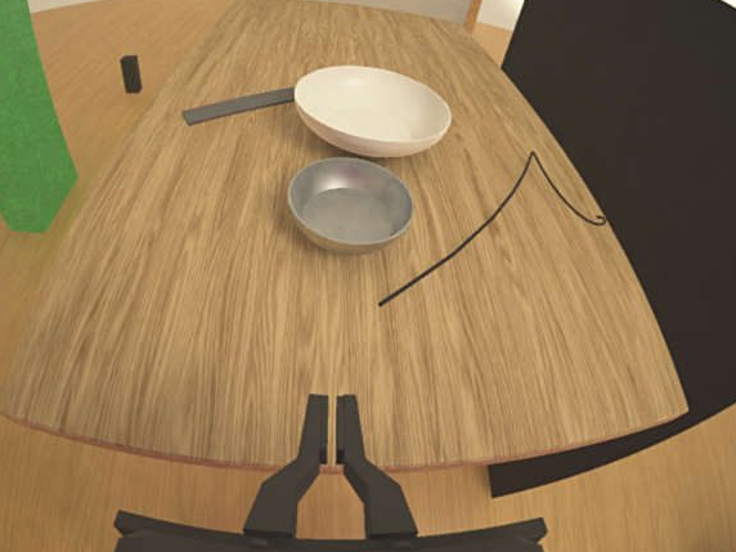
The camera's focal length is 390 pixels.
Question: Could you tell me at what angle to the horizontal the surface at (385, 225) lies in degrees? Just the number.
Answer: 2

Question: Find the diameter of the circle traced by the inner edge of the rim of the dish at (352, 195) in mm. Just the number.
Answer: 103

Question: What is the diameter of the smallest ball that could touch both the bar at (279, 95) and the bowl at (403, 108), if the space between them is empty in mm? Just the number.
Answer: 35

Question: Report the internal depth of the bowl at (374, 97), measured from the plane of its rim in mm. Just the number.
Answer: 43

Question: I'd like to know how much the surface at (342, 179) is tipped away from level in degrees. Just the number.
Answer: 58

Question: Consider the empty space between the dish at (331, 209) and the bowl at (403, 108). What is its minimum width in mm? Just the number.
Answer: 15

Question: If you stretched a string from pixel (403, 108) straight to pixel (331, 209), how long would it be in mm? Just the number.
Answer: 209

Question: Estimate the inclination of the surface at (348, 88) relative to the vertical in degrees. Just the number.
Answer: 45

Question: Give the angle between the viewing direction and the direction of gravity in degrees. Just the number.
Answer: 38

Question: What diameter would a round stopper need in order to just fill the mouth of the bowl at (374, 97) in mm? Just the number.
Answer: 174

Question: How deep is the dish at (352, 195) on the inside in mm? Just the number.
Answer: 26

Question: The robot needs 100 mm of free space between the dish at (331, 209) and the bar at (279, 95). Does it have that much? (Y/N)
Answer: Y

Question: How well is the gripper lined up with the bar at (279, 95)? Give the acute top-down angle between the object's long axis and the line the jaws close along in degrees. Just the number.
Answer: 32

